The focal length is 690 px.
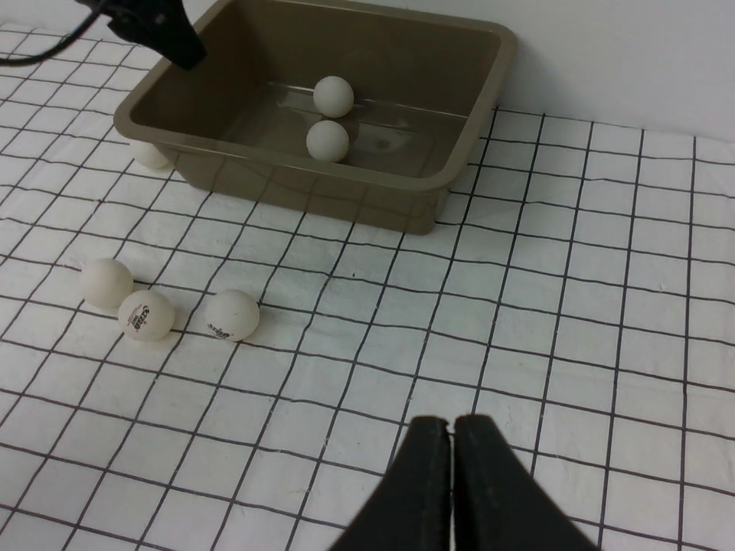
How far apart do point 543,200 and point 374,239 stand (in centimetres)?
15.6

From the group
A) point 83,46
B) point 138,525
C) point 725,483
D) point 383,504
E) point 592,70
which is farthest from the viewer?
point 83,46

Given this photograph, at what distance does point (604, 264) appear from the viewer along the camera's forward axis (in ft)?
1.836

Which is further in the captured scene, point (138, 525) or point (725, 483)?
point (138, 525)

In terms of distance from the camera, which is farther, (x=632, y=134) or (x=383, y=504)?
(x=632, y=134)

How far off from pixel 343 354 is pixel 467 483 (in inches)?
17.38

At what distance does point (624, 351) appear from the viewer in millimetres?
504

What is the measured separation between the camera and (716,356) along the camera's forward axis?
49.3 cm

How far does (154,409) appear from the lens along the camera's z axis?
0.524 metres

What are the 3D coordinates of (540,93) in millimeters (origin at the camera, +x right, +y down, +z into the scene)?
(171, -179, 676)

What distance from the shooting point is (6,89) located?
0.817 metres

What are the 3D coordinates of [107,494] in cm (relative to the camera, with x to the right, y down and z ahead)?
(-17.4, 14.8, 48.5)

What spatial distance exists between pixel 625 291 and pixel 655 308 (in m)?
0.026

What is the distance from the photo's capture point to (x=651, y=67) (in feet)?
1.994

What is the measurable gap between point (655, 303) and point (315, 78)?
41.9 cm

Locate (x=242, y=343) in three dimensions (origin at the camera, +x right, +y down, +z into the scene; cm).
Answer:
(-9.7, 5.4, 55.2)

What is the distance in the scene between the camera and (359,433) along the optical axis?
48.9 centimetres

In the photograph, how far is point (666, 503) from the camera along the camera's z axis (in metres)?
0.430

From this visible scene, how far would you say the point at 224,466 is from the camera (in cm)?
48.6

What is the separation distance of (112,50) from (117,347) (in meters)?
0.435

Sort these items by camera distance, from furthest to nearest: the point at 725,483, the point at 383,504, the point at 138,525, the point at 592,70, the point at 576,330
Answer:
1. the point at 592,70
2. the point at 576,330
3. the point at 138,525
4. the point at 725,483
5. the point at 383,504

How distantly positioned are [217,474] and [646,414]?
29.9 cm

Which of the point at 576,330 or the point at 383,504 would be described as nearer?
the point at 383,504
